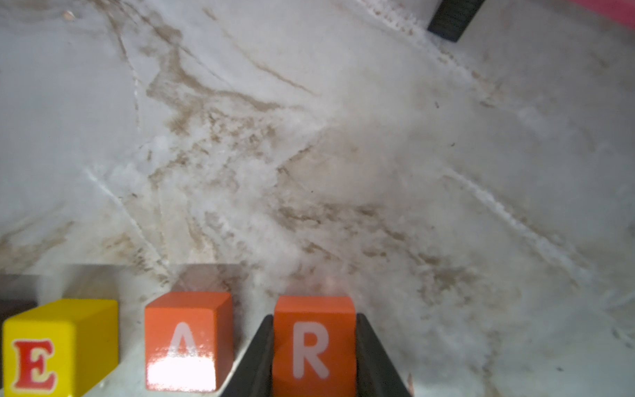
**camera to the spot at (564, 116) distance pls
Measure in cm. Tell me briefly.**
Somewhere near 9.5 cm.

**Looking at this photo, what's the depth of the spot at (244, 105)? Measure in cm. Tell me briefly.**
About 10.1 cm from the camera.

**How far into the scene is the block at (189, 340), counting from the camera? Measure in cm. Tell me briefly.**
Roughly 8.8 cm.

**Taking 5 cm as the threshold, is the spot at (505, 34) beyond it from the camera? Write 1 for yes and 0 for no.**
1

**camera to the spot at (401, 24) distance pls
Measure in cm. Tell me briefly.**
Somewhere near 9.8 cm.

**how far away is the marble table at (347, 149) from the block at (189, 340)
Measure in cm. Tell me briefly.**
Straight line: 9.3 cm.

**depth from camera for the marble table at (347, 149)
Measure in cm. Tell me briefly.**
9.9 cm from the camera.

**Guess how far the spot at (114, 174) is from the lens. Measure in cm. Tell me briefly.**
Roughly 10.5 cm.

